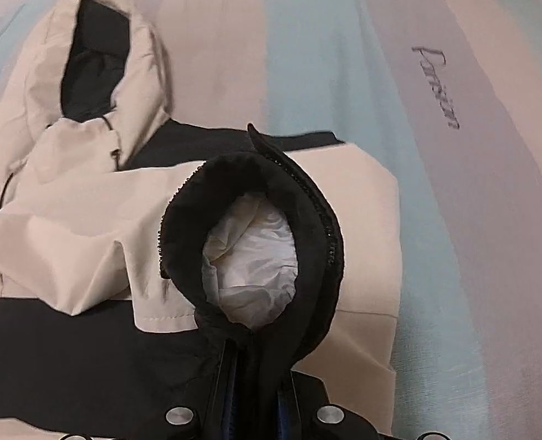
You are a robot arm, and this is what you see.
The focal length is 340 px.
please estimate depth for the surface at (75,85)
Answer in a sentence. I'd say 344 millimetres.
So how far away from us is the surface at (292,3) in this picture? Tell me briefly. Close to 403 millimetres.
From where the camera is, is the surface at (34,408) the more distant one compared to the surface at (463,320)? No.
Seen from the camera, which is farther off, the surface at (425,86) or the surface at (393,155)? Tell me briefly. Farther: the surface at (425,86)
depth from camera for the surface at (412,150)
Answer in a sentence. It's 298 millimetres away.
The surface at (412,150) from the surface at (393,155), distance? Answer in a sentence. It's about 23 millimetres.
